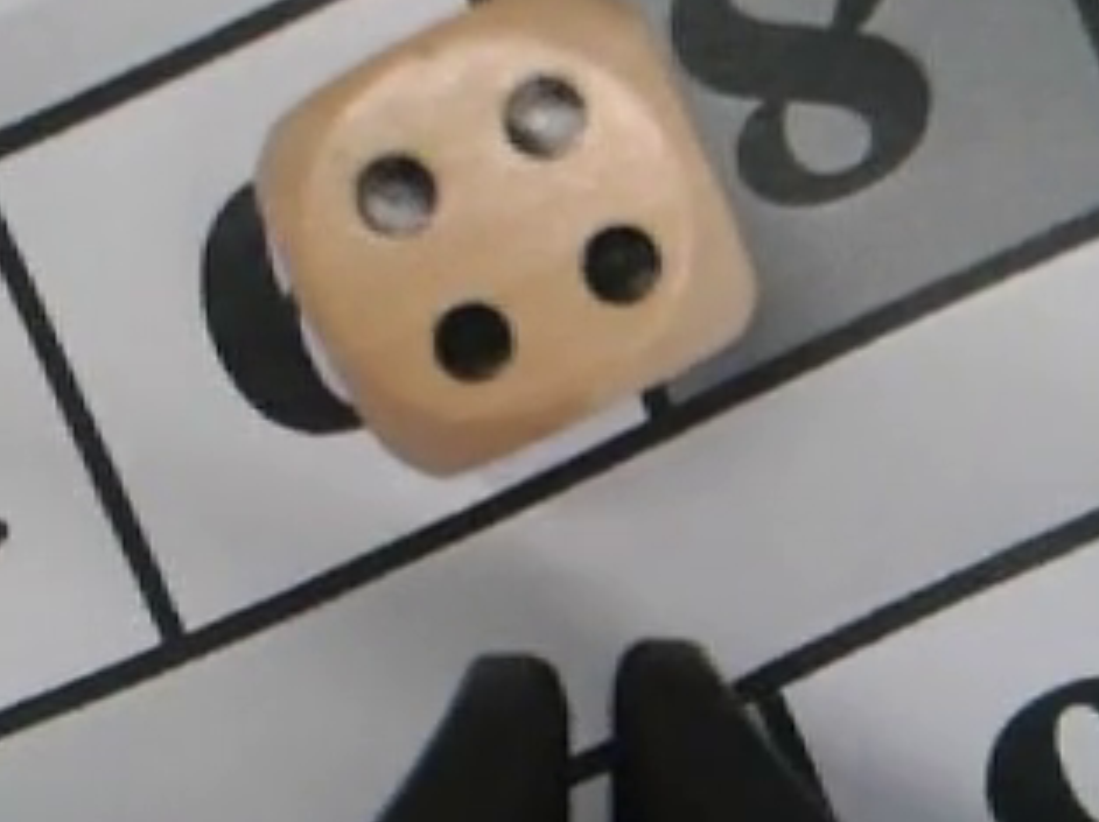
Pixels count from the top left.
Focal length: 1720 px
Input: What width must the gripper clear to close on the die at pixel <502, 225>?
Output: Maybe 30 millimetres.
